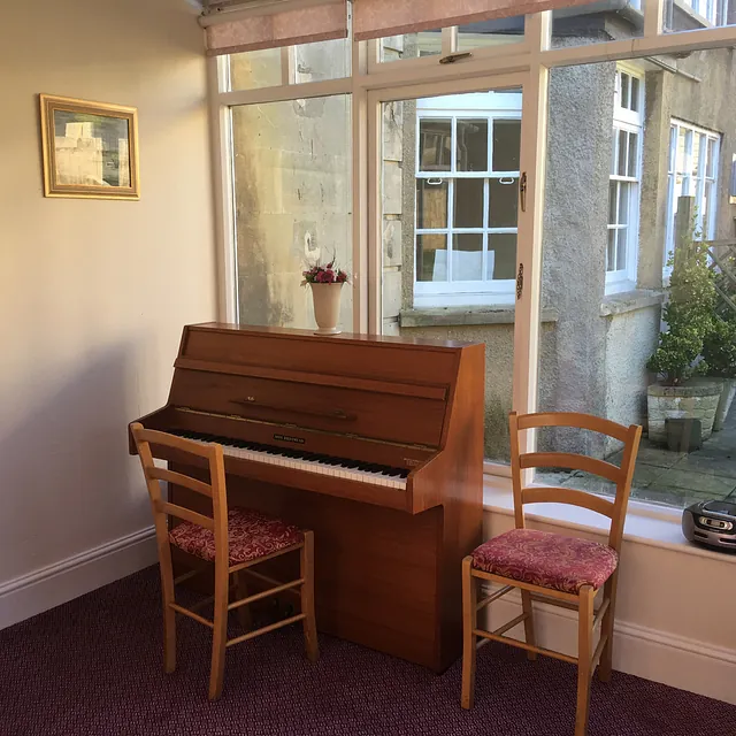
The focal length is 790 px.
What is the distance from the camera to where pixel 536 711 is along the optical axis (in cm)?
260

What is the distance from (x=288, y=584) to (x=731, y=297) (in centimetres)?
187

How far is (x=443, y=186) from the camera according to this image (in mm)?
3395

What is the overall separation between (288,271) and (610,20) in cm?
187

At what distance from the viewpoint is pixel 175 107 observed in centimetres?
372

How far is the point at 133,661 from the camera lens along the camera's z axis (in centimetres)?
292

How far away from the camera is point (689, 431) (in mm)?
2928

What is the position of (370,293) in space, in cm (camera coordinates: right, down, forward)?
(1, -34, 363)

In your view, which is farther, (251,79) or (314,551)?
(251,79)

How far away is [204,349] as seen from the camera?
3.36 metres

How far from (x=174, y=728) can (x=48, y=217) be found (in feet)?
6.58

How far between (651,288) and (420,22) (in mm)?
1372

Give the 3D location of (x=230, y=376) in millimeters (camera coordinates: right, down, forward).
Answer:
(-558, 35, 3213)

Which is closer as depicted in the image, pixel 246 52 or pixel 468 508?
pixel 468 508

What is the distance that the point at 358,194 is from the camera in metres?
3.55

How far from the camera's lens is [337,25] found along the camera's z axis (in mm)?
3371

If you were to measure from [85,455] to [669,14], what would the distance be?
2883 millimetres

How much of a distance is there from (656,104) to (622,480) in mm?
1358

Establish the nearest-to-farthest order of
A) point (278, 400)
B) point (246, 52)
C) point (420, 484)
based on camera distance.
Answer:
point (420, 484) < point (278, 400) < point (246, 52)

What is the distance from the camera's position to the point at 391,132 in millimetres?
3504

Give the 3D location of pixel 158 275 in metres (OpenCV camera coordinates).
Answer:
(-0.98, -0.43, 3.71)

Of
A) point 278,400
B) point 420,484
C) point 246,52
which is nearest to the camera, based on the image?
point 420,484
